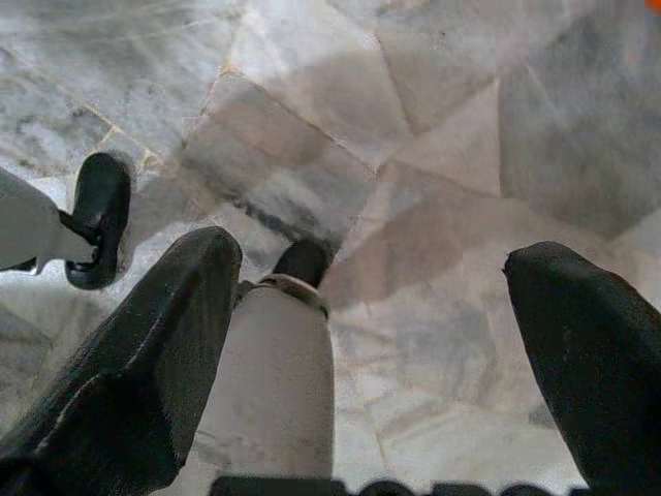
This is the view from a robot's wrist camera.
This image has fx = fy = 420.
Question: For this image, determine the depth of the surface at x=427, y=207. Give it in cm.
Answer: 62.7cm

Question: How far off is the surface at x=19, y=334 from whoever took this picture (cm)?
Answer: 62.1cm

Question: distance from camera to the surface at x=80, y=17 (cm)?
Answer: 57.6cm

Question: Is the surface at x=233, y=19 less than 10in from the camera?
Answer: no

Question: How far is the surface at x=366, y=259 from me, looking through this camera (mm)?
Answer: 631mm

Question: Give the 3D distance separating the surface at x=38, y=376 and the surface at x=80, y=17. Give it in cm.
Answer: 52.6cm

